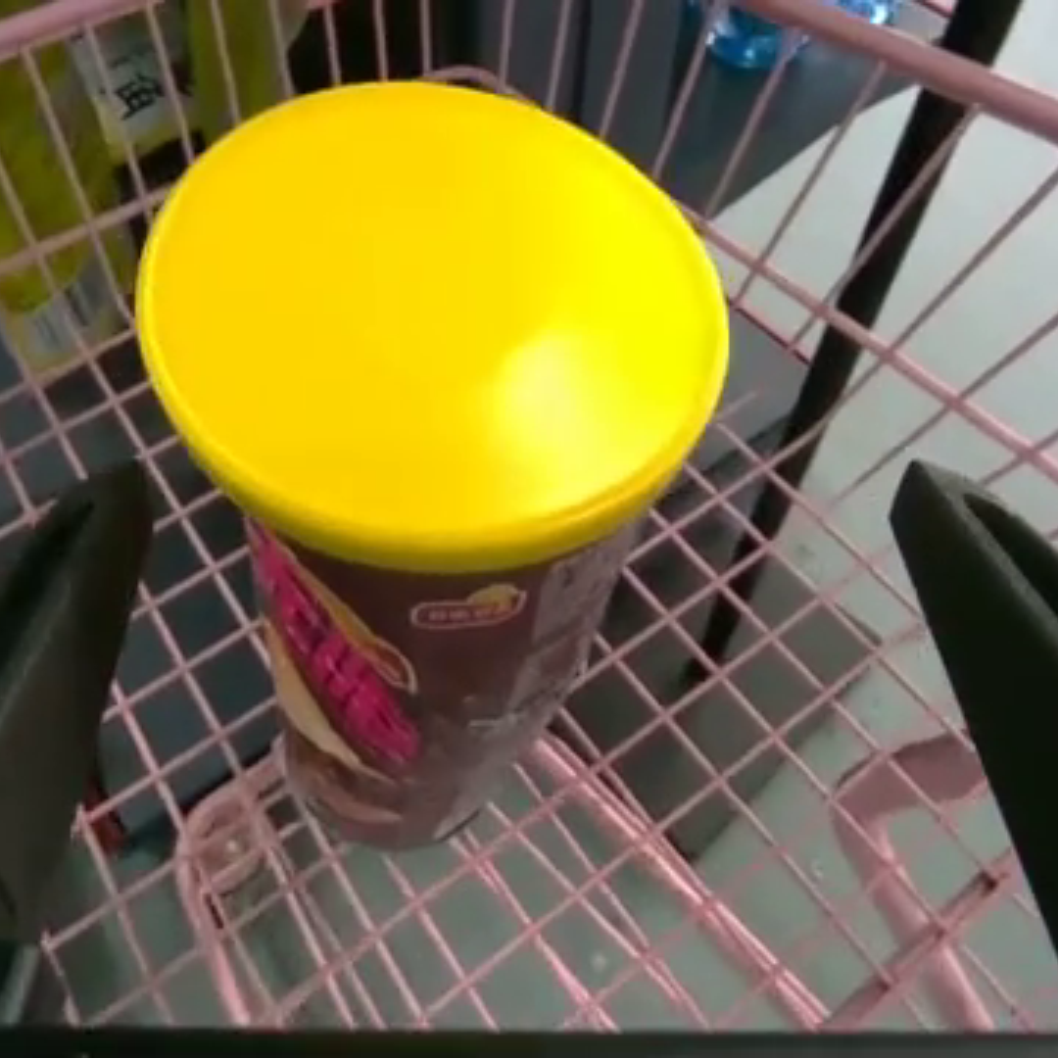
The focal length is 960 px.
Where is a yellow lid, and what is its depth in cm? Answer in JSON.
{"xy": [430, 295], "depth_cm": 12.2}
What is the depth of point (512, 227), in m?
0.128
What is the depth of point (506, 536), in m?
0.110
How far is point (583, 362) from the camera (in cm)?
12.0
